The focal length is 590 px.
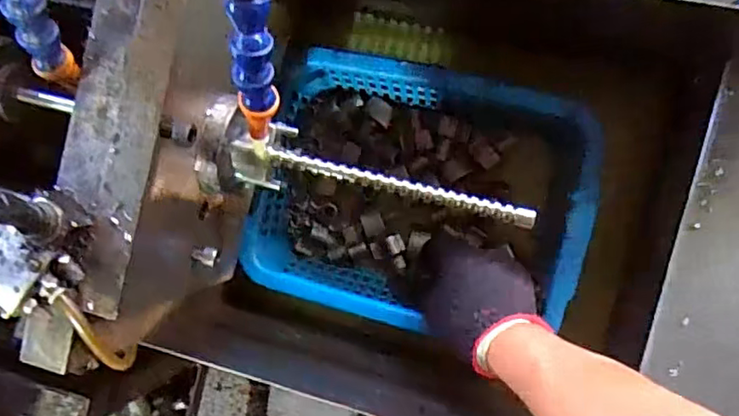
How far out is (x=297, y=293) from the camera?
0.594m

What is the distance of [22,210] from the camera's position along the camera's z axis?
335 mm

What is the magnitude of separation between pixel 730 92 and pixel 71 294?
522 millimetres

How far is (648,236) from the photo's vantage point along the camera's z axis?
1.913 feet

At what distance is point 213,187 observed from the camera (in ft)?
1.465

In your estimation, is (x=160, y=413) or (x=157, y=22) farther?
(x=160, y=413)

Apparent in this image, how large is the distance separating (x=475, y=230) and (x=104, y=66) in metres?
0.398

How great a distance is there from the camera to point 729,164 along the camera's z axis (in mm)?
492

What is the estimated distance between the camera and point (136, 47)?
1.223ft

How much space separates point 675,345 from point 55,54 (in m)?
0.514

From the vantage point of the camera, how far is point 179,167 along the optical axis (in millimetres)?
410

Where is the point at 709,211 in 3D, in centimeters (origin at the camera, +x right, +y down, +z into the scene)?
(28.4, 0.3, 49.5)

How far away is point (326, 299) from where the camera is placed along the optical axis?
59.3cm

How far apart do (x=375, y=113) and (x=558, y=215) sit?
0.724ft

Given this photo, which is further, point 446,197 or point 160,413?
point 160,413

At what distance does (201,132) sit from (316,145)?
9.45 inches

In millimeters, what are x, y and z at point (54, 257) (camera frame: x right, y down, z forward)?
(-194, 30, 364)

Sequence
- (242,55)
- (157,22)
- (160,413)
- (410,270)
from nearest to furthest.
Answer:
1. (242,55)
2. (157,22)
3. (410,270)
4. (160,413)

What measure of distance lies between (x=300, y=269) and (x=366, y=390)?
158 millimetres

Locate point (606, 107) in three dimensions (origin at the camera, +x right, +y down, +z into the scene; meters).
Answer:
(0.316, -0.133, 0.788)

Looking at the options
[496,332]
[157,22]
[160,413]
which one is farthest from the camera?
[160,413]

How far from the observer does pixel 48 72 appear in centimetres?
37.3

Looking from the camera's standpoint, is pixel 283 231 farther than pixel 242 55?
Yes
